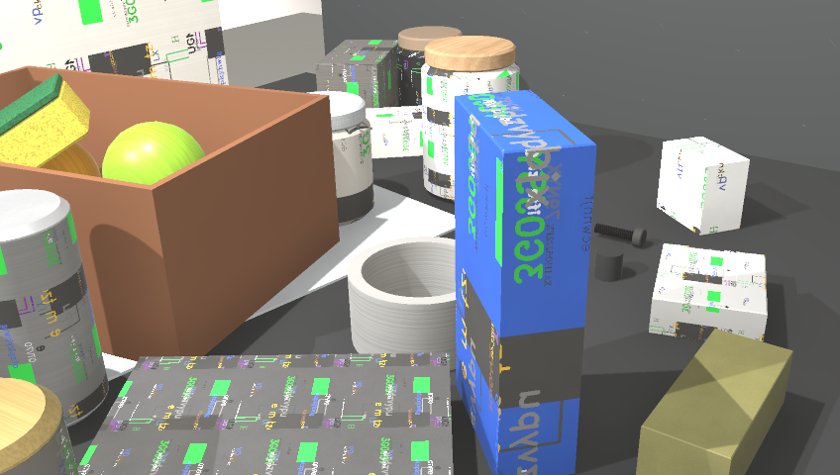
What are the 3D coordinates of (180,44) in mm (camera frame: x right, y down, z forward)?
(-350, -283, 1240)

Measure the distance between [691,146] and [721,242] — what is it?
0.084m

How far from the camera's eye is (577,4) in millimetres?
958

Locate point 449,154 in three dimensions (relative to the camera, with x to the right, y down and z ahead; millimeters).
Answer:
(25, -71, 727)

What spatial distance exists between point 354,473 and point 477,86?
397 mm

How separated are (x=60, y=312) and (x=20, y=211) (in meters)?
0.056

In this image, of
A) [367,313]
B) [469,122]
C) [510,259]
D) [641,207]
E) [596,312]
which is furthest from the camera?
[641,207]

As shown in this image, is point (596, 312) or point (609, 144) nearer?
point (596, 312)

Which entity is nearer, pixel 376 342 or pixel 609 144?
pixel 376 342

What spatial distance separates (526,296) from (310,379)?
13.8 cm

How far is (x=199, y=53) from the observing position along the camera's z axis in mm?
1270

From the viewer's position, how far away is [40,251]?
42.5 centimetres

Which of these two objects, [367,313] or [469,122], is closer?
[469,122]

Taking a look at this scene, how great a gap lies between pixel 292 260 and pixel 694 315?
280mm

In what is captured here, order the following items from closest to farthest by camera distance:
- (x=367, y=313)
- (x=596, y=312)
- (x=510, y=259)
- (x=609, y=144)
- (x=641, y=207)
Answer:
(x=510, y=259) < (x=367, y=313) < (x=596, y=312) < (x=641, y=207) < (x=609, y=144)

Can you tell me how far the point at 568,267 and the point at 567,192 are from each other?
0.119 feet

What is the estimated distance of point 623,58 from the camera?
3.106 ft

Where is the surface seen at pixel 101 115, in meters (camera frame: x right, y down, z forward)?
(-0.271, -0.104, 0.721)

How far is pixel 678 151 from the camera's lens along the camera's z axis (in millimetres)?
686

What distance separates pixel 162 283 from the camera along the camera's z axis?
49.0cm

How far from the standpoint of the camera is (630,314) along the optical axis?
569mm

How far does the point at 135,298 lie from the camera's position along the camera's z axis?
50.5cm

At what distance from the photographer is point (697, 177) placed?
26.22 inches
